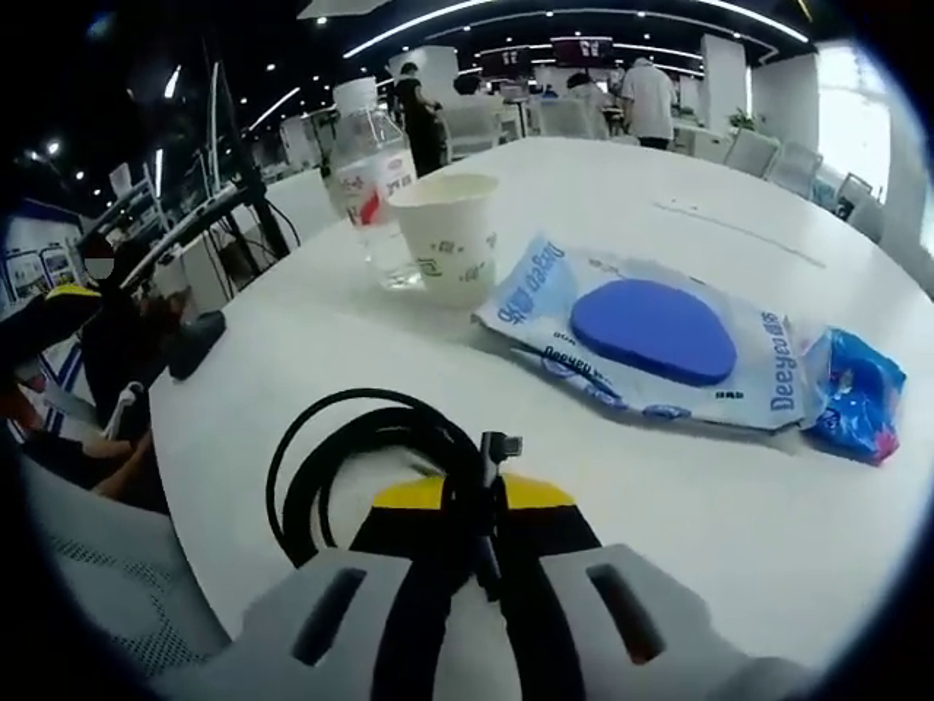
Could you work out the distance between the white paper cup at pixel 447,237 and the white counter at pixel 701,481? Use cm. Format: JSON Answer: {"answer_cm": 19.4}
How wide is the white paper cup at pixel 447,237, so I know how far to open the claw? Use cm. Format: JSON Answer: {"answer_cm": 5.9}
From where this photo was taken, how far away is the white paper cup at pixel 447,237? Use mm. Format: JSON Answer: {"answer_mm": 180}
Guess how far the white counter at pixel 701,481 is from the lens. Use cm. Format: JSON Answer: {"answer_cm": 10.5}
